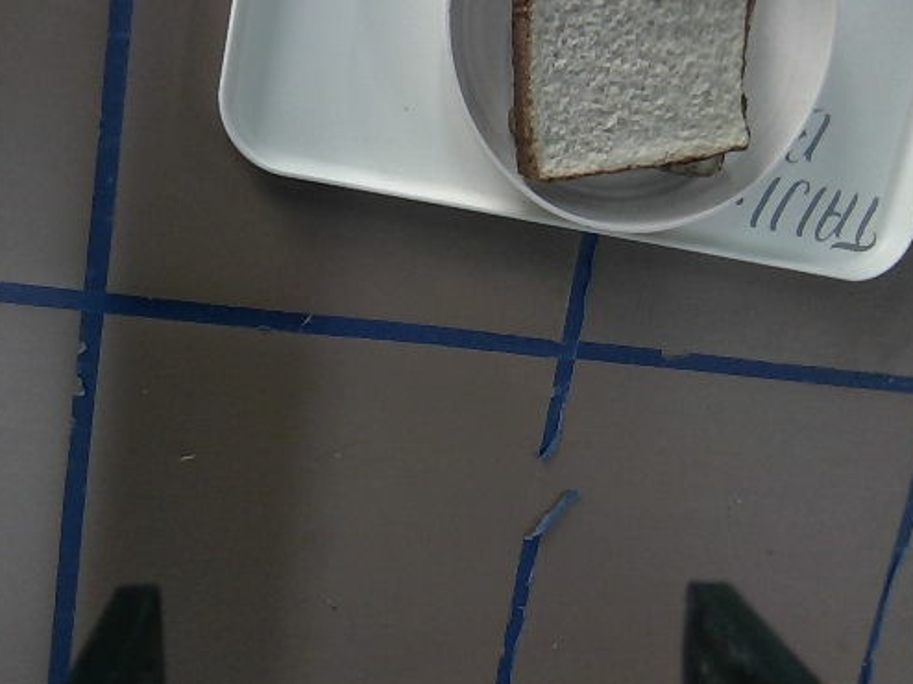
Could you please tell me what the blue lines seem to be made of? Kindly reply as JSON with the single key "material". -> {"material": "tape"}
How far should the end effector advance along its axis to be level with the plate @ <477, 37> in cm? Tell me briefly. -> Estimated 26.6 centimeters.
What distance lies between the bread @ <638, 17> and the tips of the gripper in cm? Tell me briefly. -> Something like 31.4 centimeters.
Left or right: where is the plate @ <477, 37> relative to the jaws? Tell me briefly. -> Right for the plate @ <477, 37>.
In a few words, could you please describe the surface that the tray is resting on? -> brown surface with blue grid lines
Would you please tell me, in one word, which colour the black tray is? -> White
